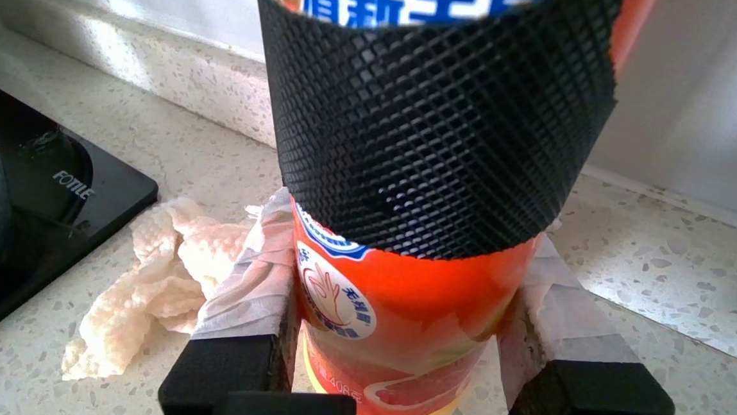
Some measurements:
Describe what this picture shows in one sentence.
A red container with a black textured band around it stands between the gripper's fingers on a speckled countertop, with a crumpled pale cloth and the corner of a black glossy appliance to the left.
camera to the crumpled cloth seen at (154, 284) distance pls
12.6 centimetres
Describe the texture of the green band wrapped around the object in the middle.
The band is black, not green, with a mesh-like texture.
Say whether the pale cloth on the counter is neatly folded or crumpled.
Crumpled.
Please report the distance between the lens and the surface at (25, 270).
14.5 centimetres
